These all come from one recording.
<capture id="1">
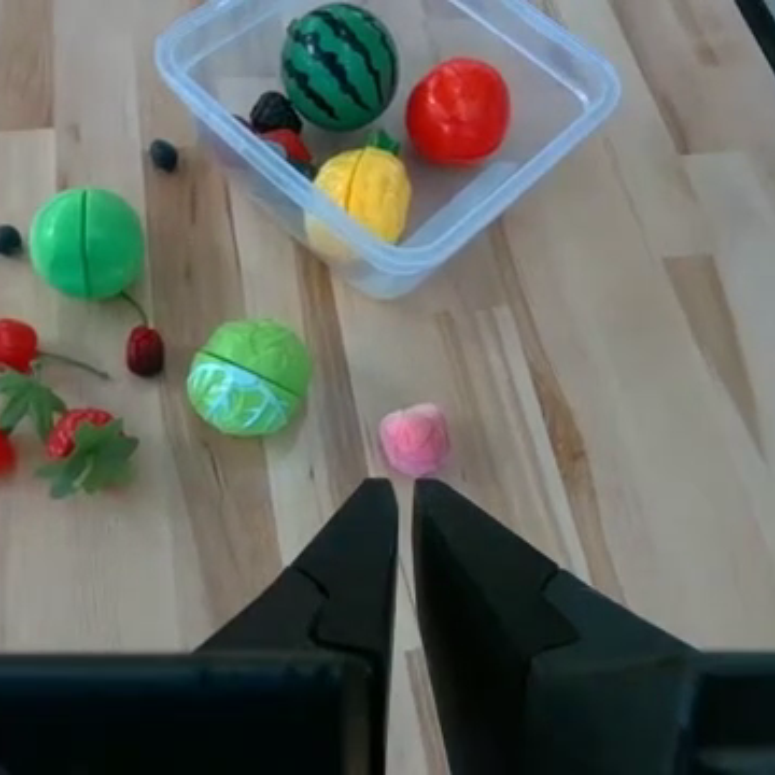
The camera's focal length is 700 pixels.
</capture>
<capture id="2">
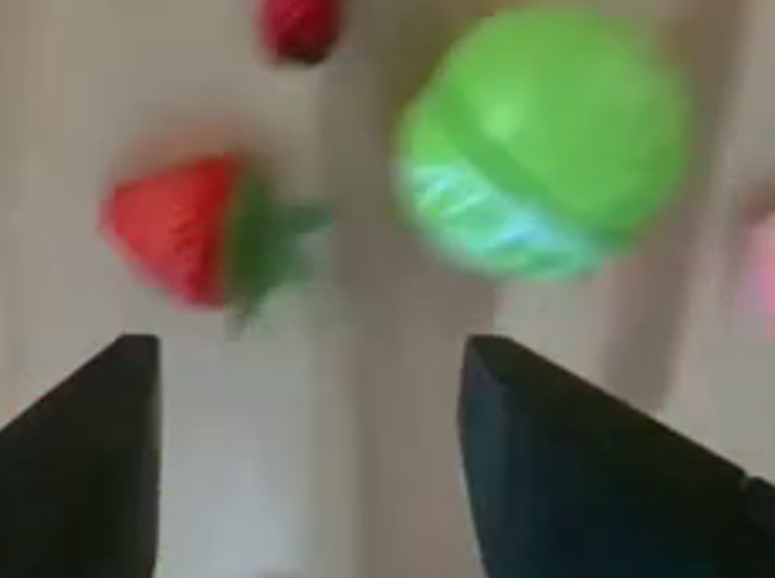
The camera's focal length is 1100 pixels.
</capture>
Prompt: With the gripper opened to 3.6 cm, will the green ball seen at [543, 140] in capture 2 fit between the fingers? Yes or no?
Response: no

